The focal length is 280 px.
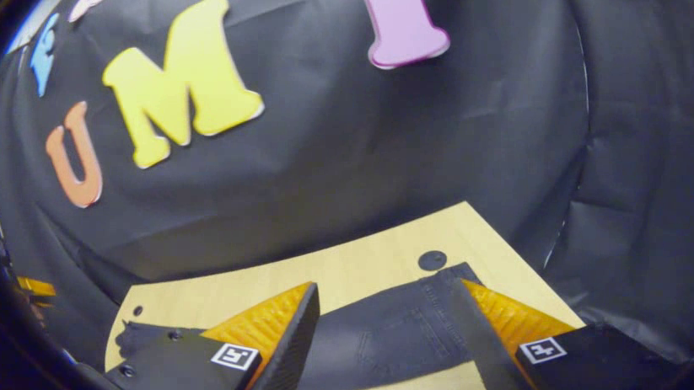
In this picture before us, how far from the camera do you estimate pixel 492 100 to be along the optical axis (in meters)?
0.500

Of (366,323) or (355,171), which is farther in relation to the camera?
(355,171)

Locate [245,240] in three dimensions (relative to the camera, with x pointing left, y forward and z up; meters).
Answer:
(0.253, 0.628, -0.130)

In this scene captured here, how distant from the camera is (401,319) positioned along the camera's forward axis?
1.262 ft

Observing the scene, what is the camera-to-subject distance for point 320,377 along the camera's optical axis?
320 mm

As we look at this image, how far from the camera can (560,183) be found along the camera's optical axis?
58.0cm

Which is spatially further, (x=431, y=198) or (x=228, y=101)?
(x=431, y=198)

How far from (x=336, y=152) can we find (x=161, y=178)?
42.2cm

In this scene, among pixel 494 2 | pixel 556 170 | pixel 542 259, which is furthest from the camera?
pixel 542 259

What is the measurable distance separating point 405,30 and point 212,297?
2.708 ft

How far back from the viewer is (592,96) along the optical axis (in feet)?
1.442

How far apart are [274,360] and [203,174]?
1.803ft

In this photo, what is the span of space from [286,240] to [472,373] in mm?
514

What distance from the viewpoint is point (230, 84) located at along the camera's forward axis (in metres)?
0.448

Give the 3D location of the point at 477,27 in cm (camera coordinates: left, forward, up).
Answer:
(-26.4, 41.0, 40.0)

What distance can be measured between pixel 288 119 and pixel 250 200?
0.715 feet

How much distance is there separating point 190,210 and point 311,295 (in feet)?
1.861

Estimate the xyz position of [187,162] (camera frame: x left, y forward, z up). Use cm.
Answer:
(35.4, 51.4, 7.2)

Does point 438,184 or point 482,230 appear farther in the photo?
point 438,184

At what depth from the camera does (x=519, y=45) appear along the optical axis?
0.423 metres

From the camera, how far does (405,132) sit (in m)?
0.529

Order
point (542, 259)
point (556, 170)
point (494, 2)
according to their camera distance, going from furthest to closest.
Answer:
point (542, 259)
point (556, 170)
point (494, 2)

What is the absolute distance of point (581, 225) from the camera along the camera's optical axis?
632mm
